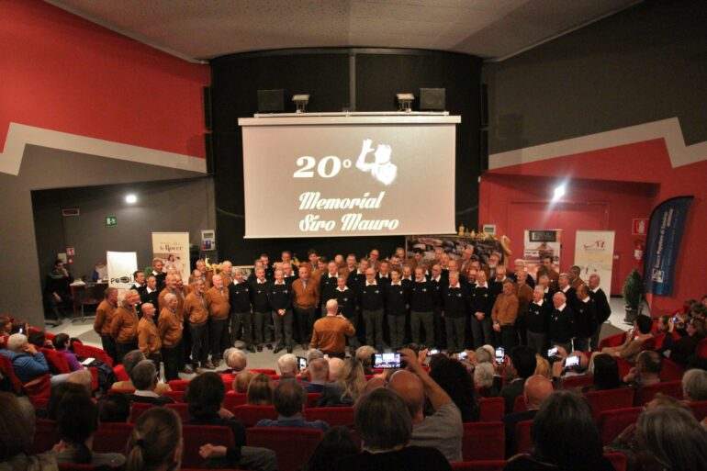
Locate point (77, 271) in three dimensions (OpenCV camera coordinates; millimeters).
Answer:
(-5474, 710, 10289)

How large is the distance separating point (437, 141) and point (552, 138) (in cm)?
228

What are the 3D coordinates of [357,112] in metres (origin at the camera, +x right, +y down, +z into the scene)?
(0.08, -2.33, 9.80)

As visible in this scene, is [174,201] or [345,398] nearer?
[345,398]

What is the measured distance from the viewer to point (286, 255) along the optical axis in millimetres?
9078

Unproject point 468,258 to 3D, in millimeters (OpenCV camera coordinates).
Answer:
(1963, 391, 8836)

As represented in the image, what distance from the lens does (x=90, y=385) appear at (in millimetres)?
3883

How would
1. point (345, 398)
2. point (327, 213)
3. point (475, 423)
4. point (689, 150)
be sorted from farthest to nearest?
point (327, 213), point (689, 150), point (345, 398), point (475, 423)

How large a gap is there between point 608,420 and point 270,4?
23.0 ft

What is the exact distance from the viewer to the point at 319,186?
9820 mm

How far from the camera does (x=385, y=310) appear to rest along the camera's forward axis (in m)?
8.03

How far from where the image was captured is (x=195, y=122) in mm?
10344

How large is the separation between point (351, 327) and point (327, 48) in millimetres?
5871

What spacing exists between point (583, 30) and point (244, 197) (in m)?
6.99

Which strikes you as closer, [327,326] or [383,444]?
[383,444]

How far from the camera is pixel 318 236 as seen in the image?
391 inches

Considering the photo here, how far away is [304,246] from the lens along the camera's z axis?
1056cm

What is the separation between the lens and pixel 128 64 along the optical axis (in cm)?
920

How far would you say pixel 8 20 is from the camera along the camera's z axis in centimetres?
727

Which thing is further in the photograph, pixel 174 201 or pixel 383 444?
pixel 174 201

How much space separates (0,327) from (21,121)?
138 inches

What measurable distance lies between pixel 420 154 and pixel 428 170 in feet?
1.09

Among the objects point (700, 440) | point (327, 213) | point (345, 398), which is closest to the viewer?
point (700, 440)
